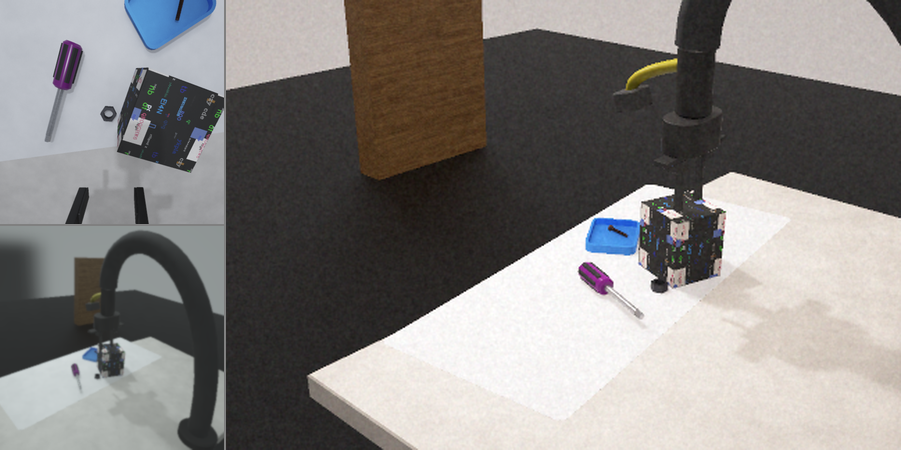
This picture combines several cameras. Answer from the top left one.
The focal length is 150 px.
How far ahead along the tool axis is the box from the TCP in centimetres? Roughly is fine. 3cm
Horizontal and vertical move so the jaws point at the bolt in centimetres? Roughly is fine. right: 7cm, up: 15cm
Give the horizontal offset in the image from the fingertips to the box. Answer in centimetres. Roughly is fine. right: 5cm
End effector frame, image vertical: up or down toward the tray? up
